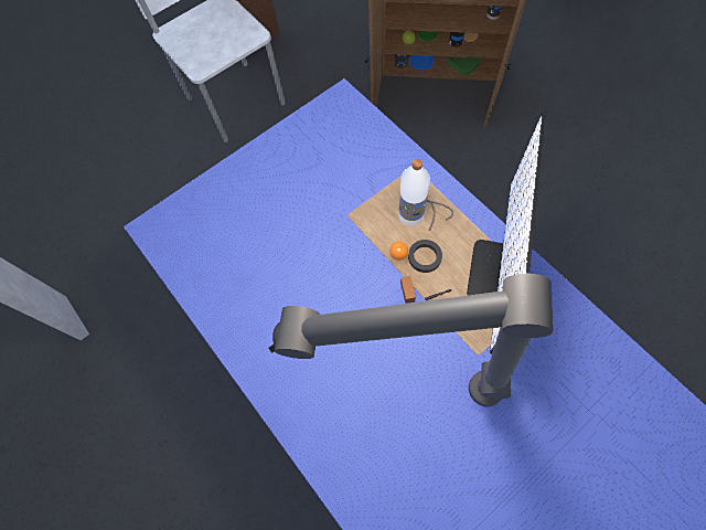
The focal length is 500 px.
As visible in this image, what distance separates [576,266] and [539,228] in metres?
0.246

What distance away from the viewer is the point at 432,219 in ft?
5.677

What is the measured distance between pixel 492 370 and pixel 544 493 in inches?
18.41

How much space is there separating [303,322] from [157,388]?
59.86 inches

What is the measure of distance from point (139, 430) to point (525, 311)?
1893 mm

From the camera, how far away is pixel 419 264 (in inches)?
64.81

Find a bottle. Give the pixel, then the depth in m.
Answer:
(414,193), 1.535 m

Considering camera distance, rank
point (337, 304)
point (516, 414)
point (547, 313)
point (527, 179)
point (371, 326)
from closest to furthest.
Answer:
point (547, 313)
point (371, 326)
point (527, 179)
point (516, 414)
point (337, 304)

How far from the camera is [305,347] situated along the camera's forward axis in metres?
0.944

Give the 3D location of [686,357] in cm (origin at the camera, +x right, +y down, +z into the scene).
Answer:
(141.9, 39.2, 214.3)

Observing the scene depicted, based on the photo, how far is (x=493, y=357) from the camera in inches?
43.90

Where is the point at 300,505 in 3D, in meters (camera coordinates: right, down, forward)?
(-0.207, 0.947, 1.989)

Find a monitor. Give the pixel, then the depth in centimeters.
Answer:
(515, 229), 141.5 centimeters

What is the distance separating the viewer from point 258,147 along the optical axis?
1.897 metres

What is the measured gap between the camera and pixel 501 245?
5.492 feet

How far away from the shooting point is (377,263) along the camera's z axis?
1684 millimetres

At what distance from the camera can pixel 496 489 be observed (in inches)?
54.95

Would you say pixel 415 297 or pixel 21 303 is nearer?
pixel 415 297

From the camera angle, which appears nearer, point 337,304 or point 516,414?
point 516,414
